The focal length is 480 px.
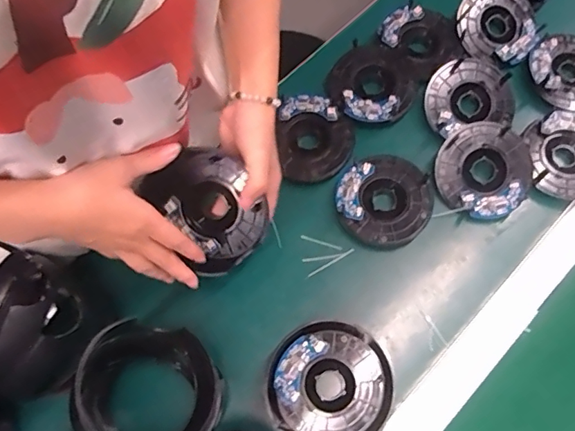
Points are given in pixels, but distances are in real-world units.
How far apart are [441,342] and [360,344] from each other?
3.30 inches

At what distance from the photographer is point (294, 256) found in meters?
0.509

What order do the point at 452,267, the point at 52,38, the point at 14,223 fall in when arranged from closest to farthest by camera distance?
the point at 52,38 → the point at 14,223 → the point at 452,267

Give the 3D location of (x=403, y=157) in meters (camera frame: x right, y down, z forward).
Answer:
(0.131, -0.065, 0.531)

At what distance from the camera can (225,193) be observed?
0.454 m

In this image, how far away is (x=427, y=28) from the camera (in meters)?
0.585

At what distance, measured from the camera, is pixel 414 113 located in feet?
1.807

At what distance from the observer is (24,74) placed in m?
0.261

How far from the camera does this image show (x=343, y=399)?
44.5cm

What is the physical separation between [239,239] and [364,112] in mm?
210

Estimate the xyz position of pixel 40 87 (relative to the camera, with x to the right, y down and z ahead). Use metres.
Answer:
(-0.130, -0.068, 0.271)

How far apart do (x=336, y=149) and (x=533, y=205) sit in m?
0.228

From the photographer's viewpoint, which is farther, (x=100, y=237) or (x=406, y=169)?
(x=406, y=169)

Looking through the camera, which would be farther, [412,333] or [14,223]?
[412,333]

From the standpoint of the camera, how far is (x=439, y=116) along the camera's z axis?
0.538 m

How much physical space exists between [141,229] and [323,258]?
0.651ft

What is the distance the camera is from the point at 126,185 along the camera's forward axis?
1.266ft

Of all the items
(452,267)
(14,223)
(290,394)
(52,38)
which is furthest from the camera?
(452,267)

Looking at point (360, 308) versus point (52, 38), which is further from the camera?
point (360, 308)

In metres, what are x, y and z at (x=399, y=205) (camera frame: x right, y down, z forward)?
(0.122, -0.011, 0.508)

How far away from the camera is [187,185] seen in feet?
1.510

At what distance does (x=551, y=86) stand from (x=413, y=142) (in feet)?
0.589

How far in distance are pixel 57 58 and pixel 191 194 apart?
21.0 cm
